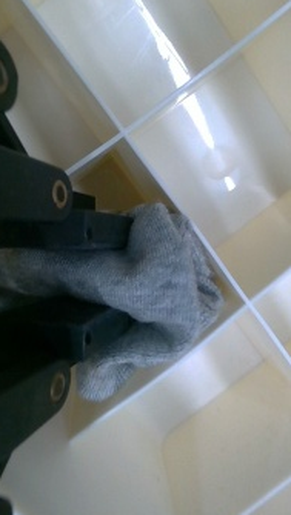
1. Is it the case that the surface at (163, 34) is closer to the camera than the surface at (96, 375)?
no
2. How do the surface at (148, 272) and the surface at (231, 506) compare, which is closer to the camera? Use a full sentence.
For the surface at (148, 272) versus the surface at (231, 506), closer to the camera is the surface at (148, 272).
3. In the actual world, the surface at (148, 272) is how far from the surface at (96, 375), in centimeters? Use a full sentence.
distance from the surface at (148, 272) to the surface at (96, 375) is roughly 2.9 cm
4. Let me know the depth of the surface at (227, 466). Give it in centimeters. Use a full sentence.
From the lens, the surface at (227, 466) is about 12.6 cm away.
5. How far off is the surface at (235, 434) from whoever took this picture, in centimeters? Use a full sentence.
The camera's distance to the surface at (235, 434) comes out to 13.5 cm.
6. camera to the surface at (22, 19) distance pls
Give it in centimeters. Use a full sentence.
Relative to the camera, the surface at (22, 19) sits at a depth of 9.0 cm.
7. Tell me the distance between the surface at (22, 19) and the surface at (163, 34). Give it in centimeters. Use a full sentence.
Taking depth into account, the surface at (22, 19) and the surface at (163, 34) are 5.3 cm apart.
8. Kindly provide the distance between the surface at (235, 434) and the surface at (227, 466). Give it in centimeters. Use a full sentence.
The distance from the surface at (235, 434) to the surface at (227, 466) is 1.2 cm.
